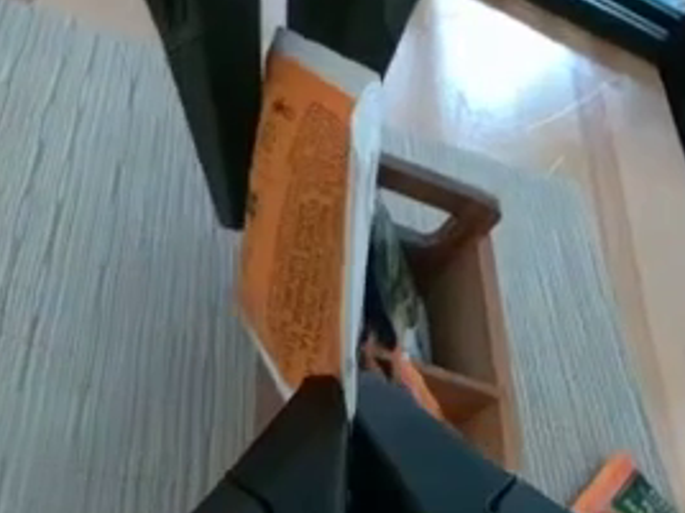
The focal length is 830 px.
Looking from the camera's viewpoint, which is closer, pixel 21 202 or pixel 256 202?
pixel 256 202

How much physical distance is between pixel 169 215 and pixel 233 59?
20.3cm

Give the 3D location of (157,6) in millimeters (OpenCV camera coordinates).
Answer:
(-36, -49, 159)

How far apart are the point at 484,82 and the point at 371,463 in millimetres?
480

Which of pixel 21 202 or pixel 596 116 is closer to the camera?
pixel 21 202

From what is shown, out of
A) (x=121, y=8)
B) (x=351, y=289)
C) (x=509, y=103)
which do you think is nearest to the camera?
(x=351, y=289)

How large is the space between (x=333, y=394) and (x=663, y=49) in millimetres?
656

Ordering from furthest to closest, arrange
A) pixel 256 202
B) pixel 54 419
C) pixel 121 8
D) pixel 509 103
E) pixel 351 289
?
pixel 509 103, pixel 121 8, pixel 54 419, pixel 256 202, pixel 351 289

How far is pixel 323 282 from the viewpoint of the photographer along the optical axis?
126 mm

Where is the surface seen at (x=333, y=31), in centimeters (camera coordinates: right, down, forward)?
(-0.2, -4.3, 16.1)

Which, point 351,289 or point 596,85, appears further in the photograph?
point 596,85

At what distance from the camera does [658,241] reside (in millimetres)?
523

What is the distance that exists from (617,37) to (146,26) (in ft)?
1.348

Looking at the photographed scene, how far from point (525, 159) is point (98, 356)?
30.9 centimetres

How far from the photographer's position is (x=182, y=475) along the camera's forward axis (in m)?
0.272

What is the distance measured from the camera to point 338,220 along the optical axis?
0.412 ft

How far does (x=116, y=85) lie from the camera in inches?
14.63

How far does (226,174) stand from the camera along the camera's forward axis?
15.2 cm

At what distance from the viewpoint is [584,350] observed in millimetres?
421

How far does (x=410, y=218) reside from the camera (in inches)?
15.83

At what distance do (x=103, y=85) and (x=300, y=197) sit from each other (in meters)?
0.265

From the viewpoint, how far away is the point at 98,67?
1.228 ft

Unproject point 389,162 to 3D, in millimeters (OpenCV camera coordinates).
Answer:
(17, -37, 327)
